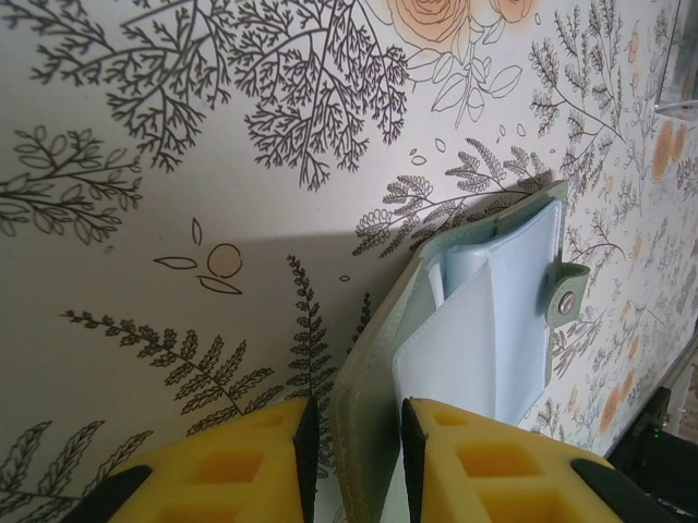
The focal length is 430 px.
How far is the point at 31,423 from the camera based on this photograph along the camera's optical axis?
0.07m

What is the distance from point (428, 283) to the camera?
120mm

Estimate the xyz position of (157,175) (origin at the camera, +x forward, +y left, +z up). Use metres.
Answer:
(0.073, 0.034, 0.015)

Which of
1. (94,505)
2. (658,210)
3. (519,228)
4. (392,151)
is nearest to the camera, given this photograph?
(94,505)

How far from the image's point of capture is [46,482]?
7.2cm

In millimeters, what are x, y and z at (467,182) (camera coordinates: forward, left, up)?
(137, -37, 26)

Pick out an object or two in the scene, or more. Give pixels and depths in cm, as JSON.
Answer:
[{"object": "card holder", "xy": [490, 317], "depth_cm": 14.3}]

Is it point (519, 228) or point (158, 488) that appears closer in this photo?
point (158, 488)

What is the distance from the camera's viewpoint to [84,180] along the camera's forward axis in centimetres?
6.6

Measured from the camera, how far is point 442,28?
0.11m

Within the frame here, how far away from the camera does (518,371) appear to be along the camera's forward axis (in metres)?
0.17

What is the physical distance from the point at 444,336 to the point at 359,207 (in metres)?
0.04

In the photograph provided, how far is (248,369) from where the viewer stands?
95 millimetres

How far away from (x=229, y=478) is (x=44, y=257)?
0.05 meters

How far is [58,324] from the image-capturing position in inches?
2.68

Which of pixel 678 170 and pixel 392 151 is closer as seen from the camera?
pixel 392 151

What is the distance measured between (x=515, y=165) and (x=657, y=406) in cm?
44.5

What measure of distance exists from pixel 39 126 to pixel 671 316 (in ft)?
1.78
